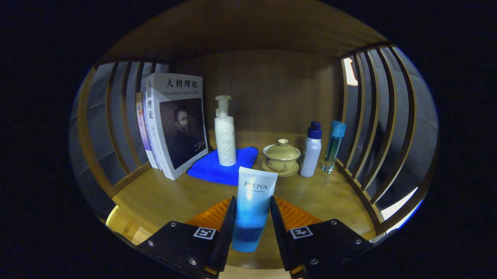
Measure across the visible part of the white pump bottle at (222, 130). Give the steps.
Physical size: about 4.2 cm
Edges: (214, 131), (234, 130)
Apparent size = sqrt((234 - 214)^2 + (131 - 130)^2) = 20 px
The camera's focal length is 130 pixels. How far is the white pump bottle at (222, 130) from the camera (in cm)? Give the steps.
Depth = focal length * physical size / apparent size = 130 * 4.2 / 20 = 27.3 cm
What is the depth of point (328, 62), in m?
0.234
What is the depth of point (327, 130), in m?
0.320
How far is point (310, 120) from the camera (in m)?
0.318
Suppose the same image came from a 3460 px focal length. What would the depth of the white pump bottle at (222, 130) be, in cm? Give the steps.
Depth = focal length * physical size / apparent size = 3460 * 4.2 / 20 = 726.6 cm
